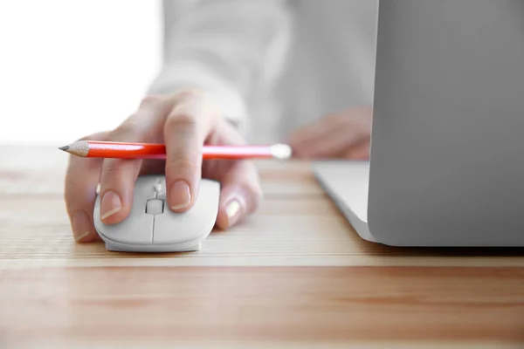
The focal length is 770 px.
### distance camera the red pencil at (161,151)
Somewhere near 41.1 centimetres.

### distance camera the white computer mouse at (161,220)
Somewhere near 37.7 centimetres.

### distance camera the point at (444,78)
Somewhere near 35.4 centimetres.

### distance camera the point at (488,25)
Somewhere near 35.2 centimetres.

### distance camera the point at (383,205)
Somewhere near 36.3 centimetres.

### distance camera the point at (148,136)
Somewhere near 43.1 centimetres.

